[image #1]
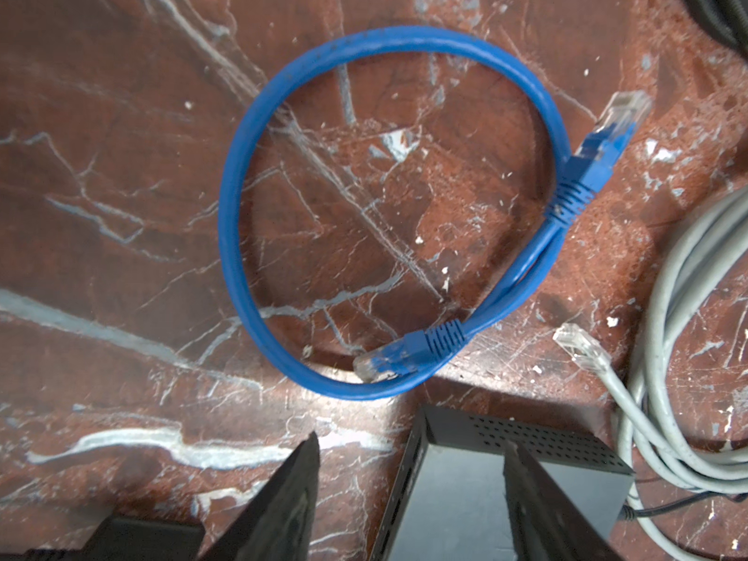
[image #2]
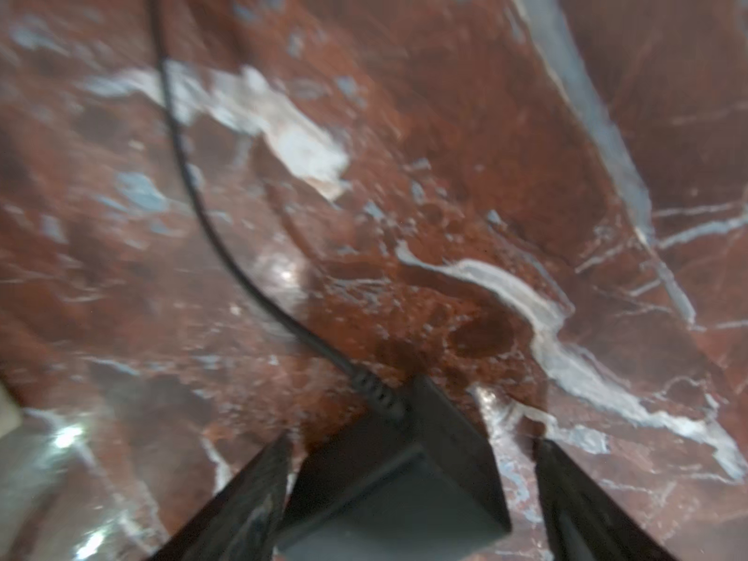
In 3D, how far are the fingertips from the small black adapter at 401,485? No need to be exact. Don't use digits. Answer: three centimetres
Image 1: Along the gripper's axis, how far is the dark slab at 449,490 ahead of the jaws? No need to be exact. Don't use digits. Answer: one centimetre
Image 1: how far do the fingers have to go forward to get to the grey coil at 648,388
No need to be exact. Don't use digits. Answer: four centimetres
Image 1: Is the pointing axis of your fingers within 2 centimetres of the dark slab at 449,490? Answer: nope
